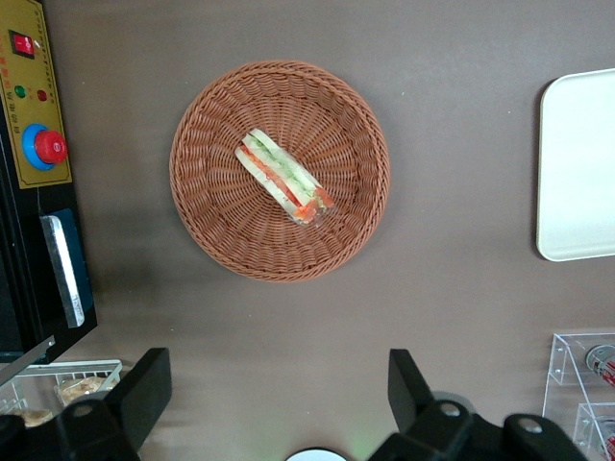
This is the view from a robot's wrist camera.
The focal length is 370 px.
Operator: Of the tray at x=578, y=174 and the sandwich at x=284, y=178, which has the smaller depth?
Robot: sandwich
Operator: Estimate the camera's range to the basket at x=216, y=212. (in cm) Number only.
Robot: 54.9
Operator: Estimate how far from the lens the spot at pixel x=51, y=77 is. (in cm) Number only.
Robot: 49.1
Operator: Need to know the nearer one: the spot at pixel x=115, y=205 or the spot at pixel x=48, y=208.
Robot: spot at pixel x=48, y=208
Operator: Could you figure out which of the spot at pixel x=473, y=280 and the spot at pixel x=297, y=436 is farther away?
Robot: spot at pixel x=297, y=436
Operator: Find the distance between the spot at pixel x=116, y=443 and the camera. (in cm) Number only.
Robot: 8.8
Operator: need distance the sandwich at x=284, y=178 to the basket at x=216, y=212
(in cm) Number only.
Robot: 15.3
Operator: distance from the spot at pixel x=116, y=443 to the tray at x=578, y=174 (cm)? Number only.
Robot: 63.4
